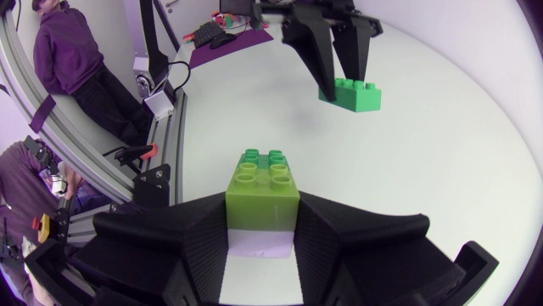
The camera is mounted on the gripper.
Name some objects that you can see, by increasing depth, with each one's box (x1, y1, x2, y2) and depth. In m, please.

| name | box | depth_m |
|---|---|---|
| black computer mouse | [210, 33, 237, 49] | 0.732 |
| purple mat | [189, 30, 273, 69] | 0.740 |
| black keyboard | [193, 22, 225, 48] | 0.915 |

